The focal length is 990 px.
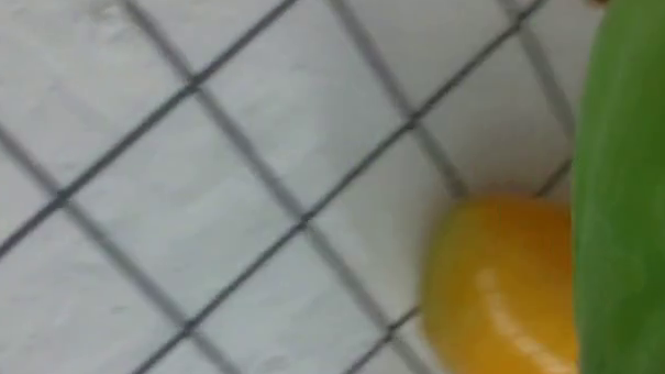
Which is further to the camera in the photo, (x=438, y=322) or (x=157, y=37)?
(x=438, y=322)

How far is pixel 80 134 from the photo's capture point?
238 mm

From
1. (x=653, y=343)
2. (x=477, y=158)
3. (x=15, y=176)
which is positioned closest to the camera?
(x=653, y=343)

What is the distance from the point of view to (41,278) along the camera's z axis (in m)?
0.243

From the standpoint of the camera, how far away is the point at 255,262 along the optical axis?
0.264 metres

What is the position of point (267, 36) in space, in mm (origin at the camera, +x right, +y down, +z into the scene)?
(-16, -36, 249)

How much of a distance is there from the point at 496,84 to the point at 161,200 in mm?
98

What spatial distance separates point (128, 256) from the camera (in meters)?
0.250

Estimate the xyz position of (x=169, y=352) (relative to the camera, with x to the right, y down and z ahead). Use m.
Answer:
(-0.042, 0.043, 0.261)

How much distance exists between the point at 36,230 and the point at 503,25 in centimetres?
13.3

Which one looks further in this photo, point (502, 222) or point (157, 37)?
point (502, 222)

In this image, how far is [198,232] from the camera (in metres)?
0.255

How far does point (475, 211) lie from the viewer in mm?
267

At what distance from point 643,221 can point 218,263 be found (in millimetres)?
179

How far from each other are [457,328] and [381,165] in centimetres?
4.9

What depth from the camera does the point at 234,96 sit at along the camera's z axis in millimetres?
250

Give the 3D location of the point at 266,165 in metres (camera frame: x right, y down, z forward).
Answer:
(-0.017, -0.005, 0.258)

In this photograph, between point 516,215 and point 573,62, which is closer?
point 516,215

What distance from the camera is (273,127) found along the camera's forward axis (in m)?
0.256

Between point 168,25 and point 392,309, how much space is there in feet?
0.335

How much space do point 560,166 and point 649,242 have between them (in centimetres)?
20.9

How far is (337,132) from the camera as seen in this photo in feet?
0.864

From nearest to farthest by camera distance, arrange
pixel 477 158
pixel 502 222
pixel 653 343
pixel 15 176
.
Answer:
pixel 653 343 → pixel 15 176 → pixel 502 222 → pixel 477 158
